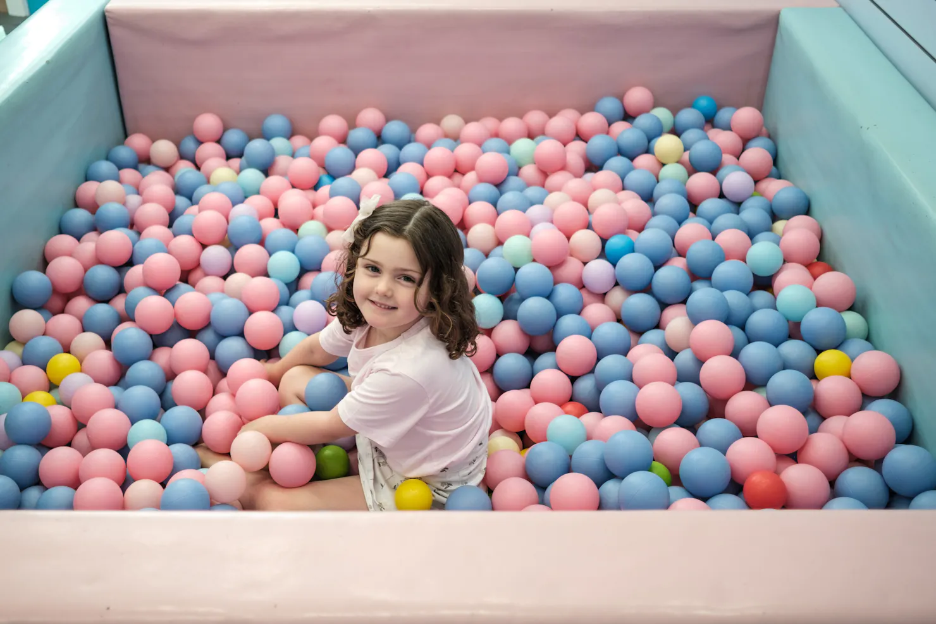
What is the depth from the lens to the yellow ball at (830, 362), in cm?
155.8
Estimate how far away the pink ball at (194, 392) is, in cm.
161.2
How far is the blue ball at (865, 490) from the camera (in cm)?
136.8
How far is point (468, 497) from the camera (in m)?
1.348
